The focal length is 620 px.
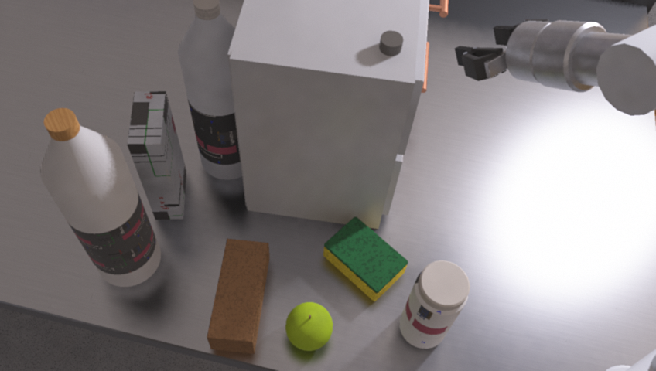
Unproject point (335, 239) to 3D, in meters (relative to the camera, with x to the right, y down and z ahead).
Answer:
(0.010, 0.075, 0.862)

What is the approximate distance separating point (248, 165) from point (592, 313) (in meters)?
0.52

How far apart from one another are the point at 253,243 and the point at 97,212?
225 millimetres

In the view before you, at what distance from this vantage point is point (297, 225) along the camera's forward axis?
91.1cm

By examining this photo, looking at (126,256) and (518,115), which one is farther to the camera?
(518,115)

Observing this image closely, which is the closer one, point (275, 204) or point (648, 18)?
point (275, 204)

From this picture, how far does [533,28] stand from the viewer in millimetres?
642

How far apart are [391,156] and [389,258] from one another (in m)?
0.16

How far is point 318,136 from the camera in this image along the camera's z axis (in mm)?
745

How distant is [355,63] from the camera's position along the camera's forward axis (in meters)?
0.66

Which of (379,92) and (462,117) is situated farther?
(462,117)

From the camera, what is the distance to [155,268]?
0.86 metres

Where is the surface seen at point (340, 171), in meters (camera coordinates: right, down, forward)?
(0.017, -0.018, 0.803)

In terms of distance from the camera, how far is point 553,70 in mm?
612

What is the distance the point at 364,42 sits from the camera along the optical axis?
2.218ft

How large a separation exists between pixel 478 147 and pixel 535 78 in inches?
14.32

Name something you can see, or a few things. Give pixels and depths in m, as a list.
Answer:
- bottle [99, 200]: 0.665 m
- jar [434, 304]: 0.699 m
- box [158, 154]: 0.768 m

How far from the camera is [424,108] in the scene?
41.16 inches
